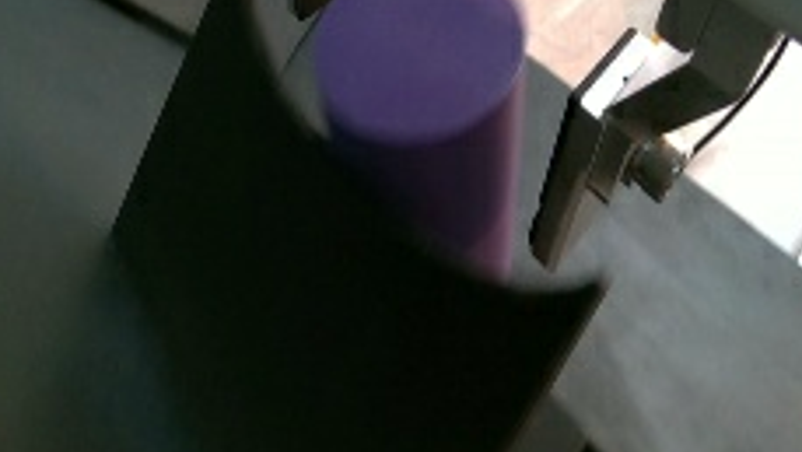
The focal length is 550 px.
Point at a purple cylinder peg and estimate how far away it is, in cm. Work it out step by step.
Location: (418, 64)
Opposite edges: (327, 117), (520, 117)
Span in pixels = 520 - 327 = 193 px
Real span ≈ 4.3 cm
Distance from the camera = focal length · real span / span in pixels = 550 · 4.3 / 193 = 12.3 cm
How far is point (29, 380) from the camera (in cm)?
10.7
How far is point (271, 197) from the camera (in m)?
0.132
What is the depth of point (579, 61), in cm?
55.3
